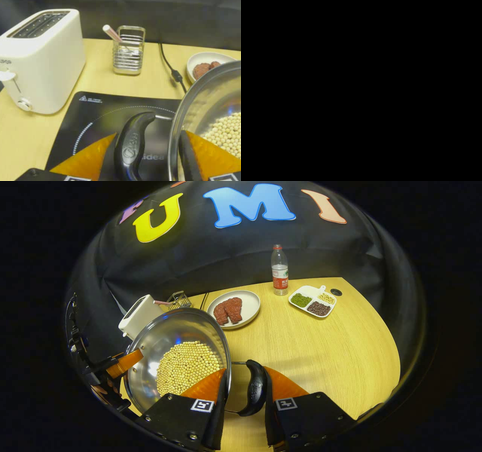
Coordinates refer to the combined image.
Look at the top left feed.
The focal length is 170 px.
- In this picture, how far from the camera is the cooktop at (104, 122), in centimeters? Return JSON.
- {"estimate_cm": 28.3}
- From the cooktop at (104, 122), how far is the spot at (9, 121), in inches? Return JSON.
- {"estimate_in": 9.3}
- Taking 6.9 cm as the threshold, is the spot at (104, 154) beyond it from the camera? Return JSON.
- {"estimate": true}
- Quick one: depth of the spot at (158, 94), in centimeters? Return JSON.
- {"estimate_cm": 41.1}
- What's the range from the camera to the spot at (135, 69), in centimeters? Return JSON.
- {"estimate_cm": 44.9}
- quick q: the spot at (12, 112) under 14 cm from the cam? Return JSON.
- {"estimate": false}
